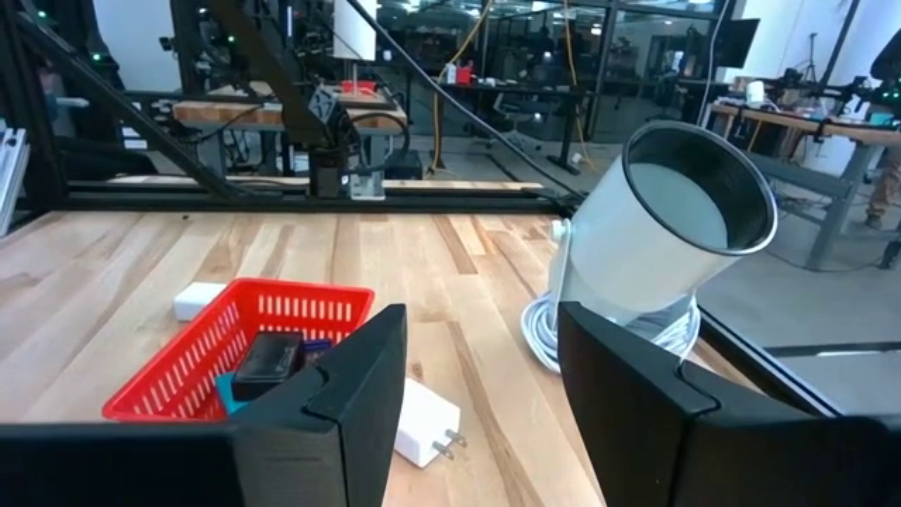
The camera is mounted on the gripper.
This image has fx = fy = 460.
**how far the tipped cup at (662, 231) from gripper fingers
Options: 0.056 m | 0.109 m | 0.212 m**
0.212 m

**Is the white plug adapter at (421, 421) less than 0.08 m from the gripper's fingertips?
Options: No | Yes**
No

